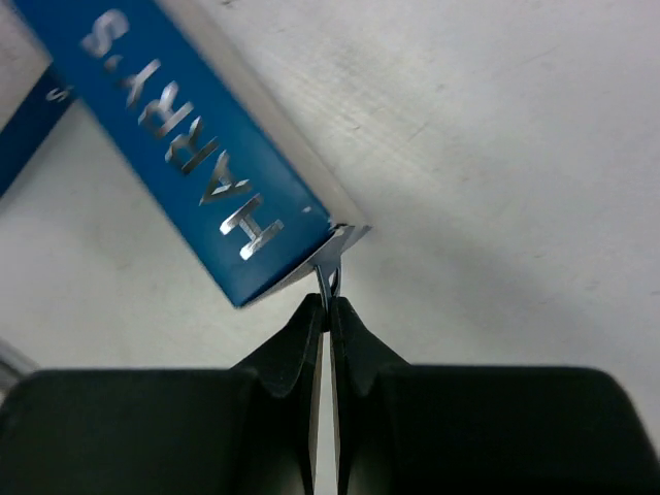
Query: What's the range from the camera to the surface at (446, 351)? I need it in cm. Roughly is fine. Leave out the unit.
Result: 26
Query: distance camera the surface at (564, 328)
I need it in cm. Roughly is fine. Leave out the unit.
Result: 24
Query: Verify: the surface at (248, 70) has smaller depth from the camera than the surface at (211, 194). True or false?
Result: False
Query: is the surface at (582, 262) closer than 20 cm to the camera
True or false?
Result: False
